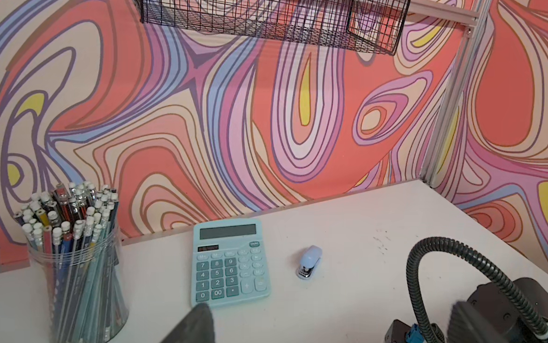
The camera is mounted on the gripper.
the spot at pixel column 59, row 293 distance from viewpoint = 419 mm
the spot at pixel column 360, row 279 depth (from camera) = 575 mm
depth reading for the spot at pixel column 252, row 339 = 479 mm
